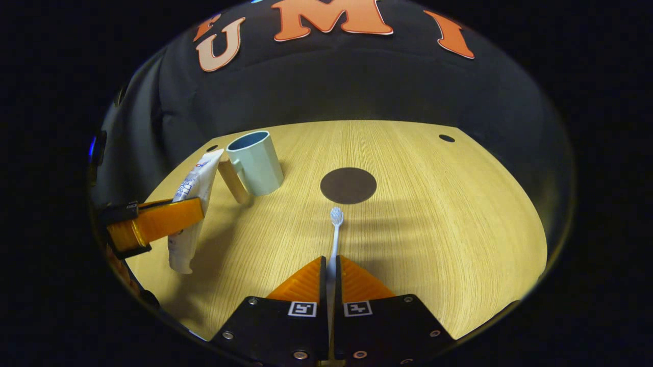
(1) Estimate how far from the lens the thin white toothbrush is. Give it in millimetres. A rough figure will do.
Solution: 182 mm
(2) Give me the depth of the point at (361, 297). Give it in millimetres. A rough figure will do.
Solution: 77 mm
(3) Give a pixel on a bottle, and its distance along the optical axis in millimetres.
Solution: not found
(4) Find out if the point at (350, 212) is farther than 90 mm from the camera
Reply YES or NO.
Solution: YES
